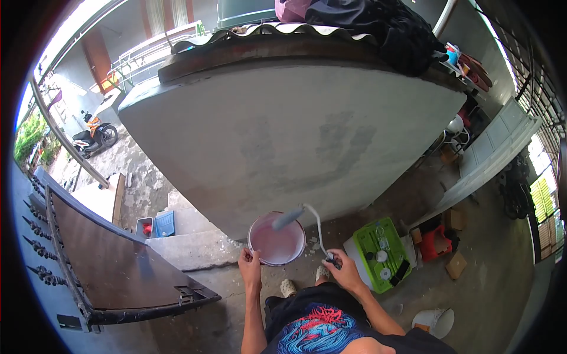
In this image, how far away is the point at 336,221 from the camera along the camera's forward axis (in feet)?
5.220

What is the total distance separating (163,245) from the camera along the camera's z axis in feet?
4.115

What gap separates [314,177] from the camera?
2.550ft

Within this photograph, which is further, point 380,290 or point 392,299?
point 392,299

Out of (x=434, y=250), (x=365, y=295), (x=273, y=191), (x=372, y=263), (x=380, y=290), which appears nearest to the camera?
(x=365, y=295)

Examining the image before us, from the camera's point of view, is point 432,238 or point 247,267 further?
point 432,238

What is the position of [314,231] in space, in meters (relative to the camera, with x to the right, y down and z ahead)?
(0.185, 0.450, 1.539)

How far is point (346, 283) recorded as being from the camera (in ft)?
1.385

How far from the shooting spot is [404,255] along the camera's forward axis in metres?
1.140

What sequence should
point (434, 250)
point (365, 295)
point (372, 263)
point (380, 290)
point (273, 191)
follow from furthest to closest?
point (434, 250) > point (372, 263) > point (380, 290) > point (273, 191) > point (365, 295)

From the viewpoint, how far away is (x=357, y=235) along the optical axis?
1.224 meters

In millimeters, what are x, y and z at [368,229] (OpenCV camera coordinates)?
(565, 377, 1249)

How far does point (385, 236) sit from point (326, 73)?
1236 mm

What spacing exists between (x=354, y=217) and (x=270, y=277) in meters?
0.929

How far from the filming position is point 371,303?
0.371 metres

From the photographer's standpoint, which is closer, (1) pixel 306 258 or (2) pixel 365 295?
(2) pixel 365 295

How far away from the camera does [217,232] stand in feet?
4.607

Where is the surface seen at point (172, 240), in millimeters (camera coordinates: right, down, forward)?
(-1062, 539, 1281)

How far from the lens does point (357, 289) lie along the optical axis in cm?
40.6

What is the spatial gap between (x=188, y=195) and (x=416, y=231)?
187.9 centimetres

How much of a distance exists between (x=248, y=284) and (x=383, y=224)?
117.2 cm

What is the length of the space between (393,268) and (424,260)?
642 mm

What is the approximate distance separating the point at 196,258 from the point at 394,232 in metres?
1.598
